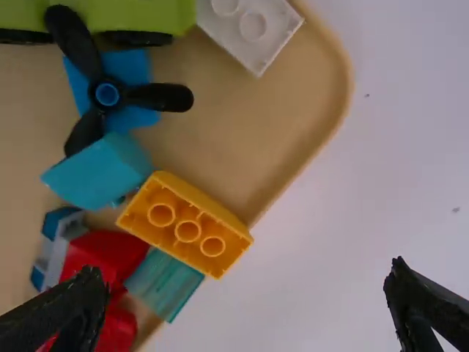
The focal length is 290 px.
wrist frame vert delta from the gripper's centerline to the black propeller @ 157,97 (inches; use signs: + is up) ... +2.0
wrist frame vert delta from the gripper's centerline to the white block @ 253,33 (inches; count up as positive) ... +3.0
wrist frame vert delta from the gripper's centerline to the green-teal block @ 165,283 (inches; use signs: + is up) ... -1.9
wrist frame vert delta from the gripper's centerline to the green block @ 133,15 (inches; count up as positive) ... +3.2
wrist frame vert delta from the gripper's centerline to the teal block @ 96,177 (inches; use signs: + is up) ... +0.7
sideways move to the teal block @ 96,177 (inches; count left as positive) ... +2.5
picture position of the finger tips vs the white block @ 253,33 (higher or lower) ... lower
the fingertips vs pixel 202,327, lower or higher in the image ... higher
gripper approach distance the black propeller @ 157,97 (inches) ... 2.0
